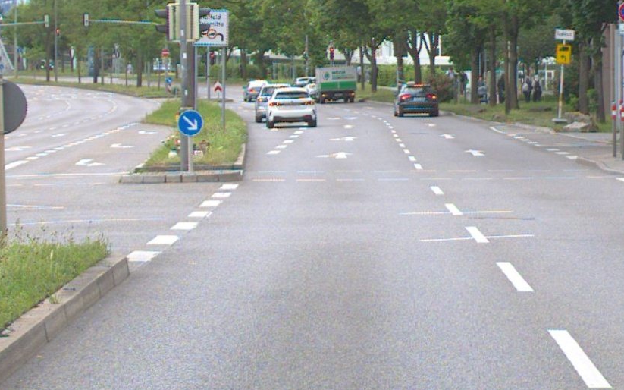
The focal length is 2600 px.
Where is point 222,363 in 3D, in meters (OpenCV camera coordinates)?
(-0.49, 0.91, 14.27)

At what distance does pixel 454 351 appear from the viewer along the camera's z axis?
14.8 meters

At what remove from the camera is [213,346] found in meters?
14.9

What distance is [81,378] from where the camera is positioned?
44.3 ft

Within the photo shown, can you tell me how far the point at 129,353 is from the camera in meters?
14.6

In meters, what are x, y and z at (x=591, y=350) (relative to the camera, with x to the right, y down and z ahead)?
(1.62, 0.90, 15.06)

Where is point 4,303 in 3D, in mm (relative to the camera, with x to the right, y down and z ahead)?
(-1742, 607, 14836)

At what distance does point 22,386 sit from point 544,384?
266cm

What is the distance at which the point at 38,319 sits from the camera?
1488 centimetres

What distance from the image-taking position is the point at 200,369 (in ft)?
45.6

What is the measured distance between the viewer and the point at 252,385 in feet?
43.0

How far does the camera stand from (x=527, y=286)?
19.6 m

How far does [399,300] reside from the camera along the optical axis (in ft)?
60.3
